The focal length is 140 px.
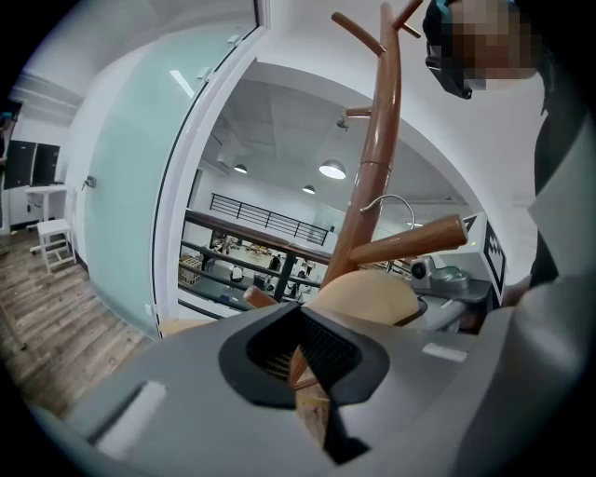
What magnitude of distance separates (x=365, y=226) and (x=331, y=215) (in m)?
6.471

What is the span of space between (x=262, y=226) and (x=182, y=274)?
399.9 cm

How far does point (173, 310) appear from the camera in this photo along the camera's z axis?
2.468 ft

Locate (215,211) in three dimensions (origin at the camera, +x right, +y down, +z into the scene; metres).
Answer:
(-3.889, -1.228, 6.098)

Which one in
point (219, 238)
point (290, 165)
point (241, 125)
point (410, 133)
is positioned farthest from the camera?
point (219, 238)

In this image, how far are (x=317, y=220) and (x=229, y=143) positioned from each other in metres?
4.573

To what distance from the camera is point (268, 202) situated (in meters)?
6.070

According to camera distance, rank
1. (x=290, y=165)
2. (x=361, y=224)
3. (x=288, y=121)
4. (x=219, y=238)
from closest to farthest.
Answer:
(x=361, y=224)
(x=288, y=121)
(x=290, y=165)
(x=219, y=238)

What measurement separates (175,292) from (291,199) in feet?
18.783

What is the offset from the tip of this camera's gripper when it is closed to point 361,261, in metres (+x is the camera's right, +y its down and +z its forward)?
(0.053, -0.030, 0.014)

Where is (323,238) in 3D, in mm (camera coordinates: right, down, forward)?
(1240, 61, 6545)

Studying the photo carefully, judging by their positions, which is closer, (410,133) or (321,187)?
(410,133)

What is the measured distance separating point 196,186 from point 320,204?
5.323 meters

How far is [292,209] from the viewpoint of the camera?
6.200 metres

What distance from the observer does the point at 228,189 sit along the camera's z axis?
5842 millimetres

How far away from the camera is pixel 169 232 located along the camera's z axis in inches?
24.00

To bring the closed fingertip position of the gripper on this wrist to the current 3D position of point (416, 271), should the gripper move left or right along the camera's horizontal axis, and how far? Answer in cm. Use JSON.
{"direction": "right", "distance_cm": 12.3}

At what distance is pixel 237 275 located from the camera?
5867 millimetres

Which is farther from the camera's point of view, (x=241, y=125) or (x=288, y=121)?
(x=241, y=125)

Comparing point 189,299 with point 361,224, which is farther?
point 189,299

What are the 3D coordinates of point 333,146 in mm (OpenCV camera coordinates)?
(1077, -2658, 3664)

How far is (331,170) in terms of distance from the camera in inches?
96.45

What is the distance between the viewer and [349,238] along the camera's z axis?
133 mm

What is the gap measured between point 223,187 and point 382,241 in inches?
277.65

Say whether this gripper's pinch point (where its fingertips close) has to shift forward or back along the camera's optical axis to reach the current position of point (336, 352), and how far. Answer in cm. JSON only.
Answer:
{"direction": "back", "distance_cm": 4.3}

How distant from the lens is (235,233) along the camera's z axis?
846mm

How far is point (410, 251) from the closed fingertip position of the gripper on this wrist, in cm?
8.7
